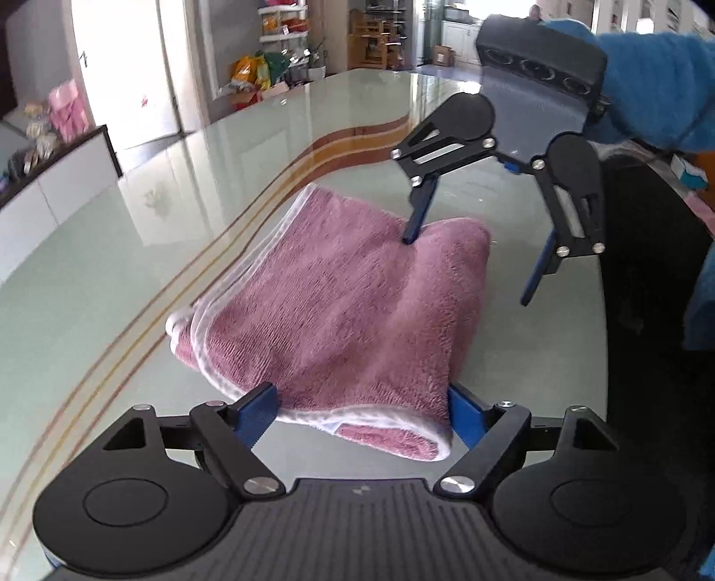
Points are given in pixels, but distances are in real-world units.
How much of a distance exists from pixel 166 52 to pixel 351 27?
214.2 cm

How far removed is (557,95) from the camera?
16.3 cm

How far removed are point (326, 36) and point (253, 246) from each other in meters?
3.644

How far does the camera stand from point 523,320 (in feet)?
0.719

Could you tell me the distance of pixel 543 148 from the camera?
18.2 centimetres

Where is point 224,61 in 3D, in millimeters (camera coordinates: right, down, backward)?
(-938, -1671, -1702)

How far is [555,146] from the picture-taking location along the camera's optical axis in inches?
7.04

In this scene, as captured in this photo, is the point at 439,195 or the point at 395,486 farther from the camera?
the point at 439,195

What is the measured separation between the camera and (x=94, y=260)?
273 millimetres

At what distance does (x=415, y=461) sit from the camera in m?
0.157

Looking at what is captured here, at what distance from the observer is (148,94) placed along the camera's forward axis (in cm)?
164.5

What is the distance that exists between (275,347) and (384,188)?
0.241m

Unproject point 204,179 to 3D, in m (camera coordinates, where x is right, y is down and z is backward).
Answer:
(-0.198, -0.160, -0.372)

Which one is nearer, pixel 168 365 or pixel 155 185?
pixel 168 365

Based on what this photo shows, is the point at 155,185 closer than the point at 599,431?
No

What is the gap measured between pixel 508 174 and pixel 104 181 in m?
1.563

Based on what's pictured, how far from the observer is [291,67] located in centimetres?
205.9

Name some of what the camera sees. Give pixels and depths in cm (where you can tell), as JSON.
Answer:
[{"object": "fluffy pink towel", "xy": [339, 308], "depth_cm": 17.1}, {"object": "glossy glass tabletop", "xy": [133, 250]}]
